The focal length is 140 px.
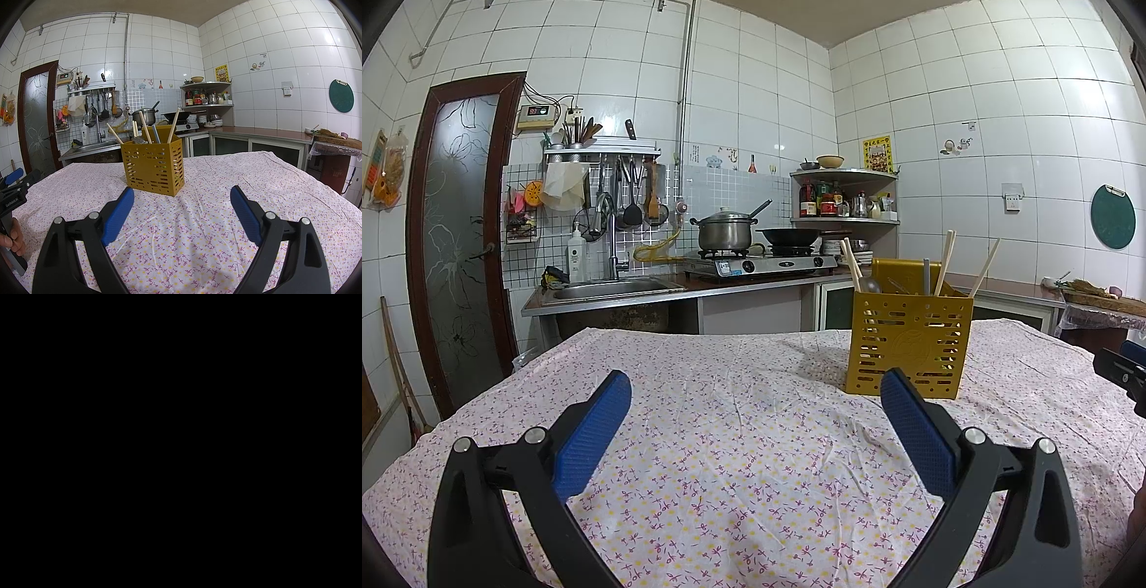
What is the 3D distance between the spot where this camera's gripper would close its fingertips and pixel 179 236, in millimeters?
129

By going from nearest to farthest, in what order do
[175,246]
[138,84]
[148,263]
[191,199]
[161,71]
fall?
[148,263] < [175,246] < [191,199] < [138,84] < [161,71]

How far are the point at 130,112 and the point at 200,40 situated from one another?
6.267ft

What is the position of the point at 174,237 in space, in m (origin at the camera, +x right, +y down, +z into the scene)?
(-0.011, 0.147, 0.196)

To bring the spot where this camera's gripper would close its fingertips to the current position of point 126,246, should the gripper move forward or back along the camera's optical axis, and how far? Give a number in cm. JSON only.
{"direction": "forward", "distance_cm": 4.1}

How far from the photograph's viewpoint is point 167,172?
12.60 inches

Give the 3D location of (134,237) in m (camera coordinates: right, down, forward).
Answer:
(-0.082, 0.152, 0.194)

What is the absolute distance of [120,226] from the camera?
0.082m

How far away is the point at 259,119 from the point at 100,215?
1880 millimetres

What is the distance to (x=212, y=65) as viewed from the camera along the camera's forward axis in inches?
78.43

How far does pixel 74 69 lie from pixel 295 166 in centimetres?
245.3

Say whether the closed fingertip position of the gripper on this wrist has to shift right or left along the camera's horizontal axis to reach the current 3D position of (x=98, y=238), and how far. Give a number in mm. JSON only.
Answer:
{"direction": "left", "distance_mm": 45}

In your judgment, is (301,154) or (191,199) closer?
(191,199)

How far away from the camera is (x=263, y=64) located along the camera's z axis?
4.222 feet

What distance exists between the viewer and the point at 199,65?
6.903 ft

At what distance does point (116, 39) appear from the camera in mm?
1307

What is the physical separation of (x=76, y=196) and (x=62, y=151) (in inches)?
56.53

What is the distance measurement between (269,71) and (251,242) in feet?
5.991

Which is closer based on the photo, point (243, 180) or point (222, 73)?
point (243, 180)

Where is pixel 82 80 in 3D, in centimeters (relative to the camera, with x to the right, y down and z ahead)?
(-114.1, -78.6, 116.2)

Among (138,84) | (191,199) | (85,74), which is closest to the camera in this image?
(191,199)

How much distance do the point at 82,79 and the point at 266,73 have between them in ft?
7.232

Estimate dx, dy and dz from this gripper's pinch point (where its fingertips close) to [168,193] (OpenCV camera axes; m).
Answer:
(-0.034, 0.075, 0.204)

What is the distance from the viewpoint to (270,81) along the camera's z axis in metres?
1.294

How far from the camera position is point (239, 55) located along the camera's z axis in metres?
1.524

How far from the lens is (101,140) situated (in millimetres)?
1355

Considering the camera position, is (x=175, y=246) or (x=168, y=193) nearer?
(x=175, y=246)
